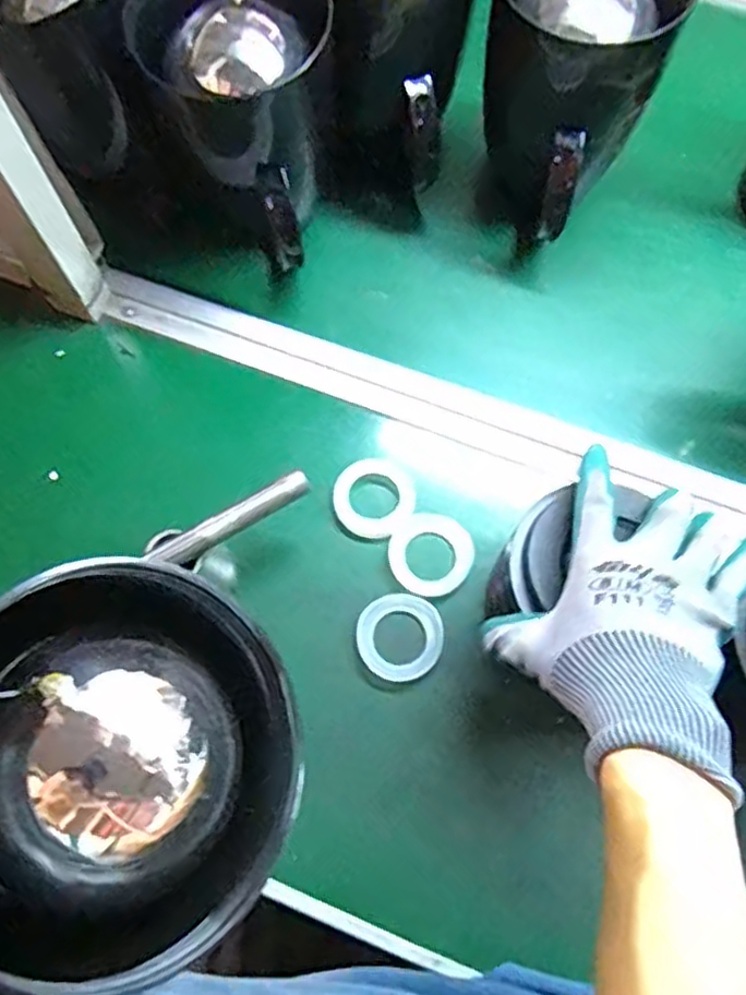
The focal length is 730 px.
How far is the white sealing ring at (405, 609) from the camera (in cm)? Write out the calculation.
Opposite edges: (399, 593), (399, 684)
Actual size ≈ 6.3 cm
Size in pixels = 684 − 593 = 91 px
Depth = focal length × actual size / size in pixels = 730 × 6.3 / 91 = 50.5 cm
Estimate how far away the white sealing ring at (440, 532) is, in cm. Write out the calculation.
Opposite edges: (387, 555), (474, 555)
Actual size ≈ 6.3 cm
Size in pixels = 474 − 387 = 87 px
Depth = focal length × actual size / size in pixels = 730 × 6.3 / 87 = 52.9 cm
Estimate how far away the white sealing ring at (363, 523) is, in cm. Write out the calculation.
Opposite edges: (331, 499), (415, 499)
Actual size ≈ 6.2 cm
Size in pixels = 415 − 331 = 84 px
Depth = focal length × actual size / size in pixels = 730 × 6.2 / 84 = 53.9 cm
